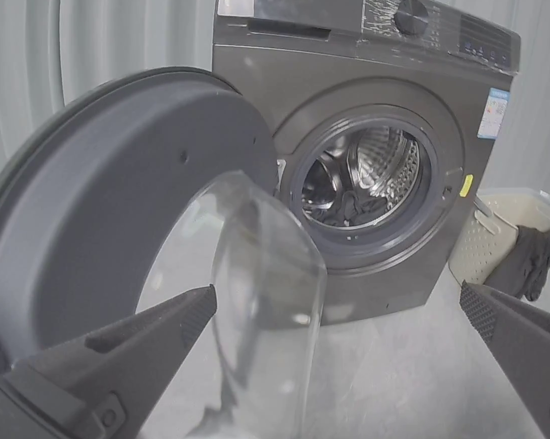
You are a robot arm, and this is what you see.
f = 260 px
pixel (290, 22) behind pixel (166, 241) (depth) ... 0.124 m
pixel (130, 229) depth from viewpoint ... 0.132 m
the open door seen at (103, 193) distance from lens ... 0.110 m
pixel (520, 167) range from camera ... 1.173 m
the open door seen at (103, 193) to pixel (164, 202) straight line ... 0.047 m
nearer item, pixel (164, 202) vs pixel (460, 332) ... pixel (164, 202)
